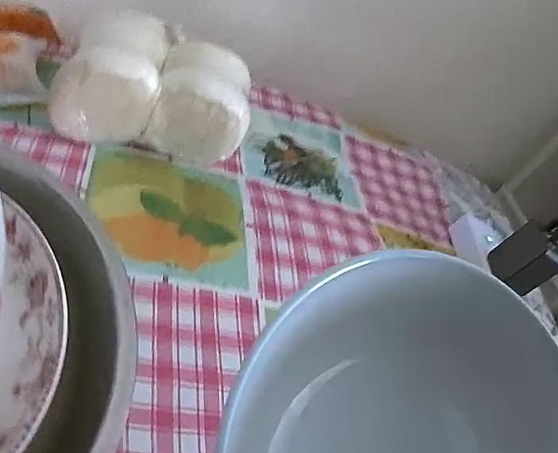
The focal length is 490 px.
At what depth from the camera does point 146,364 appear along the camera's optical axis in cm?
24.5

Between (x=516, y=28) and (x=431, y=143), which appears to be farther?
(x=431, y=143)

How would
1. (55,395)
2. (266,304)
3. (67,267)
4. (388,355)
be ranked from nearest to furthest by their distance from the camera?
(388,355) → (55,395) → (67,267) → (266,304)

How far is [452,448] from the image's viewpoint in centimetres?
13.4

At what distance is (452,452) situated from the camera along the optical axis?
13.4 centimetres

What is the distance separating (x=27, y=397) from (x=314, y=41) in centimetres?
49.4

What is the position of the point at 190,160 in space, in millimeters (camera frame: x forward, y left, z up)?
(375, 67, 53)

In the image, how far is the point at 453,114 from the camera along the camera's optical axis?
0.63 metres

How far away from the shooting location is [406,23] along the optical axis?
53.5 cm

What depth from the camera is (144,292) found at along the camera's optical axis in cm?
27.7

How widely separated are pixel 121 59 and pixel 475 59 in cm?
45.0

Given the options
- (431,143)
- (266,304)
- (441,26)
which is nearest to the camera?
(266,304)

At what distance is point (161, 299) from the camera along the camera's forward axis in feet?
0.92

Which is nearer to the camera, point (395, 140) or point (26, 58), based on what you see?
point (26, 58)

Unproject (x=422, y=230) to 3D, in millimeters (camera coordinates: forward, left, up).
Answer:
(482, -144, 1)

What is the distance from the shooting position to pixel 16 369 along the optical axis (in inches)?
6.80

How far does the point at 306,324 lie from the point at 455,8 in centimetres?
54.4

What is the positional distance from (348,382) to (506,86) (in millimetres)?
609

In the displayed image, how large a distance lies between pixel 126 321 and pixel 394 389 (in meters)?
0.11

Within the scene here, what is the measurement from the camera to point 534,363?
129 millimetres

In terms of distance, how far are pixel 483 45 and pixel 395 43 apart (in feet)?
0.39

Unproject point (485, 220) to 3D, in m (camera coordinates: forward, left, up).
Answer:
(0.587, -0.260, 0.021)

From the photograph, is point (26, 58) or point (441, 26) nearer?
point (26, 58)
